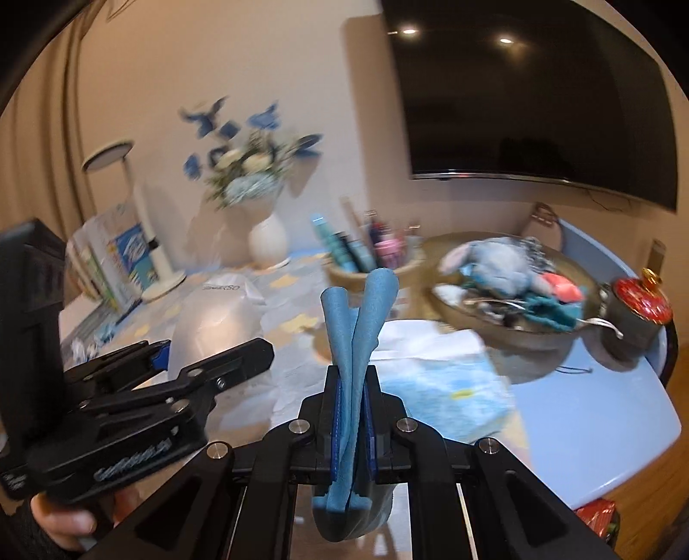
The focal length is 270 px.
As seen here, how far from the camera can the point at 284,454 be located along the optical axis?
2.58 inches

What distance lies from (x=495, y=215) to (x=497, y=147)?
20.4cm

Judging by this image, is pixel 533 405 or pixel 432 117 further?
pixel 432 117

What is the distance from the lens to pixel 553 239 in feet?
1.348

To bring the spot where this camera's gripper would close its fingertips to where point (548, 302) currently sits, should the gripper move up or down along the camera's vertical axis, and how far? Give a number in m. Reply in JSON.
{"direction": "up", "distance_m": 0.039}

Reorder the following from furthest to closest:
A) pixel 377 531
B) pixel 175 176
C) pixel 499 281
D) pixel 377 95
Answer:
pixel 175 176
pixel 377 95
pixel 499 281
pixel 377 531

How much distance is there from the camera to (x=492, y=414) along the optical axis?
165 mm

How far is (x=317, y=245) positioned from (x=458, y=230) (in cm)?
34.4

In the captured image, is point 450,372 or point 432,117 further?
point 432,117

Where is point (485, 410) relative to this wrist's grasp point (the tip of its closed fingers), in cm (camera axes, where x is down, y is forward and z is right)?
(4.2, 3.8, 10.1)

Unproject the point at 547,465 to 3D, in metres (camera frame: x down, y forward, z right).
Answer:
(0.141, 0.151, 0.176)

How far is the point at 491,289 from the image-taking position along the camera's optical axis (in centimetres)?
25.7

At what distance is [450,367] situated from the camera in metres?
0.191

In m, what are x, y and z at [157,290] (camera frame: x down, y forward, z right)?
(-0.037, 0.587, -0.514)

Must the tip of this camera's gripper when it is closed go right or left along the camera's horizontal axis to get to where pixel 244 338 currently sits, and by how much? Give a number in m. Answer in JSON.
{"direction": "left", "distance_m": 0.054}

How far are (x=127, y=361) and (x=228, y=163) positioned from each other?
1.532 feet

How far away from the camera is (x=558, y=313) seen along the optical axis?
219 mm

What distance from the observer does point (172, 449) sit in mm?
62

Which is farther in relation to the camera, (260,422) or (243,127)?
(243,127)

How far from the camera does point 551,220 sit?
40.8cm

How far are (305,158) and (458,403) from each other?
551mm

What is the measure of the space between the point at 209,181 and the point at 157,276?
38.2 centimetres

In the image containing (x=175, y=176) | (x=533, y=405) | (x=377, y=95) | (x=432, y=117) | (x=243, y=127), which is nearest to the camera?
(x=533, y=405)

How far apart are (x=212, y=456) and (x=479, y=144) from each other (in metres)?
0.538

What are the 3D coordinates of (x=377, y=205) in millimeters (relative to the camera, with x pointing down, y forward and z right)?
(-223, 567, 69)

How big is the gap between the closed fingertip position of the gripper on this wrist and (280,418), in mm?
161

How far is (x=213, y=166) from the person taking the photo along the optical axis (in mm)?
497
